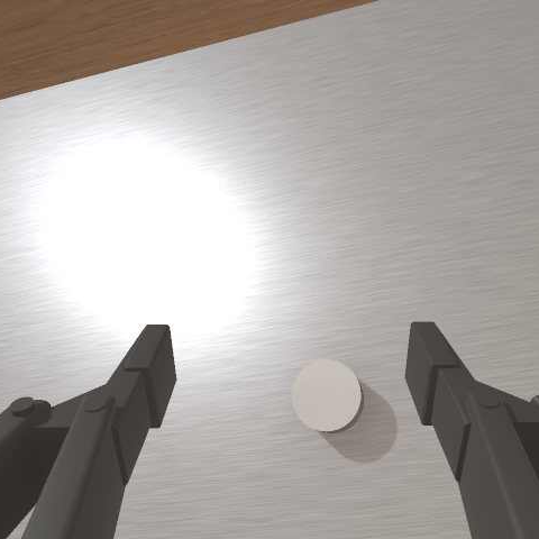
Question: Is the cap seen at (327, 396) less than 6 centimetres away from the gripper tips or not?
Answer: No.

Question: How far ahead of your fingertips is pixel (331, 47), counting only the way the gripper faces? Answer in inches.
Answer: 11.0 inches.

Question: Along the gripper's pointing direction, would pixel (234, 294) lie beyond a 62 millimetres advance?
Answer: Yes.

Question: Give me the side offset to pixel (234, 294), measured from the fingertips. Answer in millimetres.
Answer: 35 millimetres left.

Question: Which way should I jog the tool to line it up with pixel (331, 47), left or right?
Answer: Right.

